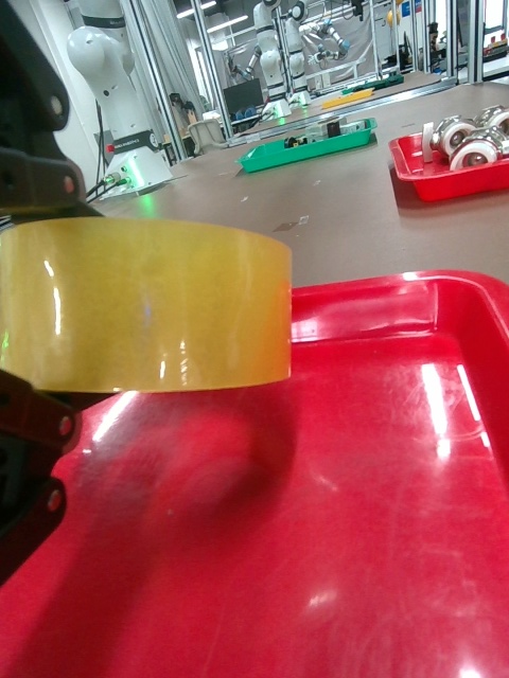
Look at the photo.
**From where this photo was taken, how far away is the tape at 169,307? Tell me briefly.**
Approximately 0.109 metres.

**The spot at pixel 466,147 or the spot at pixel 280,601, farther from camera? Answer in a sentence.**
The spot at pixel 466,147 is more distant.

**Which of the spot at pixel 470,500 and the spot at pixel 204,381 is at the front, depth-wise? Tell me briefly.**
The spot at pixel 204,381.

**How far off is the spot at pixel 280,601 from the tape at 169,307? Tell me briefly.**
Looks like 0.099 metres.

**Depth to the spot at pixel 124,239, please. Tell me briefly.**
About 0.108 metres.

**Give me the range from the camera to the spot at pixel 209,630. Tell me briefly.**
0.127 metres, roughly.

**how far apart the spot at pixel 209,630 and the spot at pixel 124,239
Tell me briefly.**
About 0.121 metres, straight-line.

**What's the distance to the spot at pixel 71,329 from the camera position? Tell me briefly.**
Depth: 0.106 metres.

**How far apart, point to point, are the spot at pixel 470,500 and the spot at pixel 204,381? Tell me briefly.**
Just about 0.103 metres.

